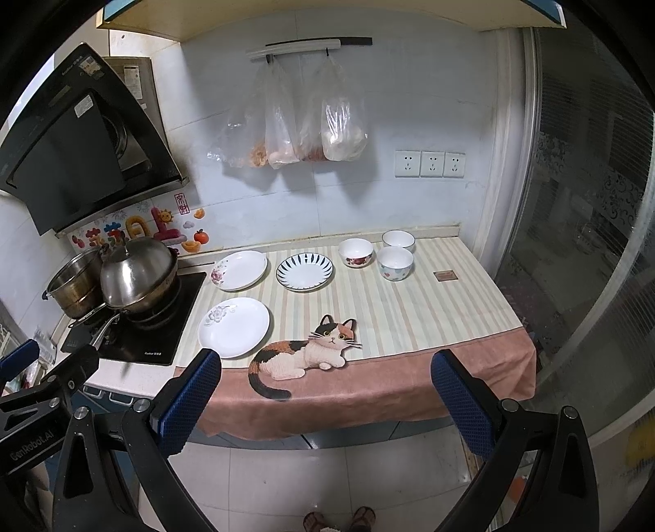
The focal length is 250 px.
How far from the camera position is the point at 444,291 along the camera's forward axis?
68.9 centimetres

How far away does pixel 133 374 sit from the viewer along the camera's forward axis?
537 mm

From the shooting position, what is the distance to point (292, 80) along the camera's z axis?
1.735 ft

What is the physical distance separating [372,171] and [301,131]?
264 mm

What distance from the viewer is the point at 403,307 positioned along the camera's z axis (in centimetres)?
66.5

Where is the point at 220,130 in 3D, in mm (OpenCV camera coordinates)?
(-311, -436, 612)

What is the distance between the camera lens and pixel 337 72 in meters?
0.503

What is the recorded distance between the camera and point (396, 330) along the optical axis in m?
0.609

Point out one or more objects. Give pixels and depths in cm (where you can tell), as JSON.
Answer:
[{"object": "red-flowered bowl", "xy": [356, 253], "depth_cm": 79.7}, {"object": "blue-rayed plate", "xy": [304, 271], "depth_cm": 81.9}, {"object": "glass door", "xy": [581, 228]}, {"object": "grey flower", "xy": [217, 314], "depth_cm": 68.7}, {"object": "small brown square", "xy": [444, 275], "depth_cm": 74.0}, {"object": "pastel-patterned bowl", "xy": [395, 263], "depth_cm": 73.5}]

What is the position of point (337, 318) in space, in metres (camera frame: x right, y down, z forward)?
(0.032, 0.108, 0.659)

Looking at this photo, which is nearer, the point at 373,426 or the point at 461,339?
the point at 461,339

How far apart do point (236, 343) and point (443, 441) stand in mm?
1078

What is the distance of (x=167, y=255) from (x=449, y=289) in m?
0.869

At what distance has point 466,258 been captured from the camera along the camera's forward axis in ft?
2.603

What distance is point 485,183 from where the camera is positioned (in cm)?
74.4

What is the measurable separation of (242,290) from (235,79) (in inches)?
25.64

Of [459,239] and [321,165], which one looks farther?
[459,239]

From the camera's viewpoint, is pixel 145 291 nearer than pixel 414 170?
Yes
